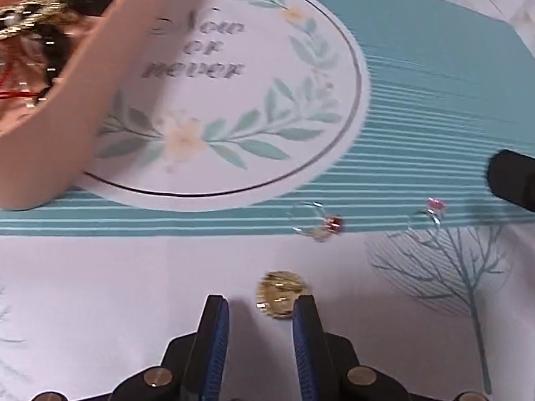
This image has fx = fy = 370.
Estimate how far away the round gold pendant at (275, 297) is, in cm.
14.3
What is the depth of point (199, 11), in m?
0.207
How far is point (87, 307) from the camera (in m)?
0.125
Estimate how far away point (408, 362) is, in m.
0.136
